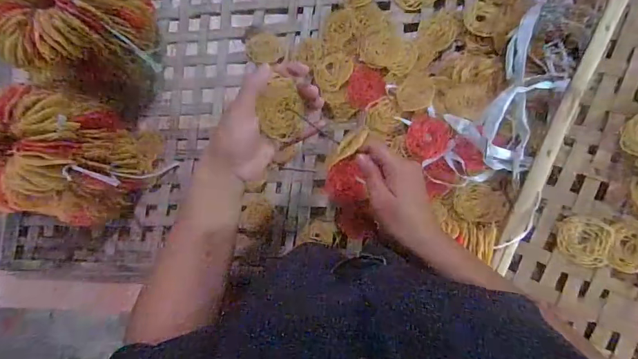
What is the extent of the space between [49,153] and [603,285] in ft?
2.46

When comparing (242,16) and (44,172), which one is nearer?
(44,172)

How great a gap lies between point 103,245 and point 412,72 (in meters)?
0.58

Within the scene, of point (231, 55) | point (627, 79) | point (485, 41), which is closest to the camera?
point (627, 79)

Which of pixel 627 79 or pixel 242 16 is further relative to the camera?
pixel 242 16

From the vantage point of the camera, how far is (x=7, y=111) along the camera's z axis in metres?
0.51

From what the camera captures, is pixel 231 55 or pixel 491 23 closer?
pixel 491 23

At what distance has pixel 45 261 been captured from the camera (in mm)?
690

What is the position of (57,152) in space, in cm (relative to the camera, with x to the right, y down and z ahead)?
(-34.6, -3.5, 52.9)

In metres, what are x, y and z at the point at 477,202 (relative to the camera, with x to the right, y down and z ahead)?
(0.234, 0.034, 0.591)

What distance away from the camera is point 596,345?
0.53m

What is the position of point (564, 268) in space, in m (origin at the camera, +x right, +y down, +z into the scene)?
(0.333, 0.121, 0.543)

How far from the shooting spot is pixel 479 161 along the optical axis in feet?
1.89

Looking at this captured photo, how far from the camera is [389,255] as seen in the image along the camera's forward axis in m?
0.42

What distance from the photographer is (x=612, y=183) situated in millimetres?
523

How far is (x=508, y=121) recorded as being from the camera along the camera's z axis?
1.888 feet

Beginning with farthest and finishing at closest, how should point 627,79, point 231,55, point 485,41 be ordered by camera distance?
point 231,55 > point 485,41 > point 627,79

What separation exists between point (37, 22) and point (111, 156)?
195 mm

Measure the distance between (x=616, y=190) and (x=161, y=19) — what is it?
29.75 inches

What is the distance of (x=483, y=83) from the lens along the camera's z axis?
1.962 ft

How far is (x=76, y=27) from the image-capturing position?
0.55 meters

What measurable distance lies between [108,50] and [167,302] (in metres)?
0.41

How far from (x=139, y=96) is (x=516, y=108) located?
1.948 ft
